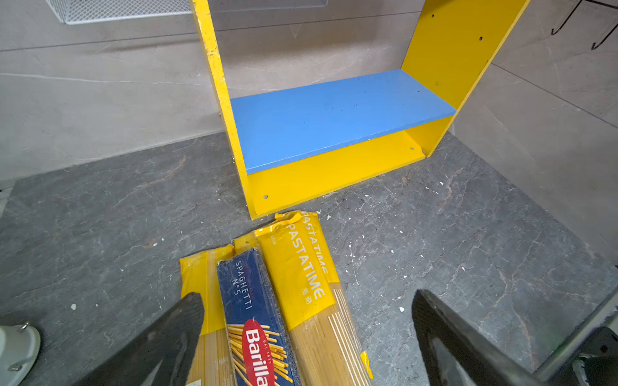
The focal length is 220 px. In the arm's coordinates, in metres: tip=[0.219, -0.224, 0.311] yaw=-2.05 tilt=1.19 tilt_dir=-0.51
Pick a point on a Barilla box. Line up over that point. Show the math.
Barilla box: at (255, 317)
Going straight down, the gripper lands at: (295, 361)
Offset right in the image ≈ -0.057 m
Offset up in the image ≈ 0.045 m
Image right, in the arm's axes = (cos(yaw), sin(yaw)) = (cos(-2.05), sin(-2.05)) = (-0.461, -0.887)
Image up, in the arm's axes = (-sin(yaw), cos(yaw)) = (0.887, -0.461)
Move = offset right × image right + offset up × image up = -0.057 × (-0.461, -0.887) + 0.045 × (0.887, -0.461) = (0.066, 0.030) m
Goal = tip + move = (0.219, -0.224) + (0.066, 0.030) = (0.285, -0.194) m
Length of the move = √(0.066² + 0.030²) = 0.072 m
Already lined up (within 0.02 m)? 0.072 ≥ 0.02, so no
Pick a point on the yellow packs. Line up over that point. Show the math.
Yellow packs: at (308, 283)
Going straight down, the gripper lands at: (295, 361)
Offset right in the image ≈ 0.017 m
Offset up in the image ≈ 0.088 m
Image right, in the arm's axes = (cos(yaw), sin(yaw)) = (cos(-2.05), sin(-2.05)) = (-0.461, -0.887)
Image up, in the arm's axes = (-sin(yaw), cos(yaw)) = (0.887, -0.461)
Move = offset right × image right + offset up × image up = 0.017 × (-0.461, -0.887) + 0.088 × (0.887, -0.461) = (0.070, -0.056) m
Goal = tip + move = (0.219, -0.224) + (0.070, -0.056) = (0.289, -0.280) m
Length of the move = √(0.070² + (-0.056)²) = 0.090 m
Already lined up (within 0.02 m)? 0.090 ≥ 0.02, so no
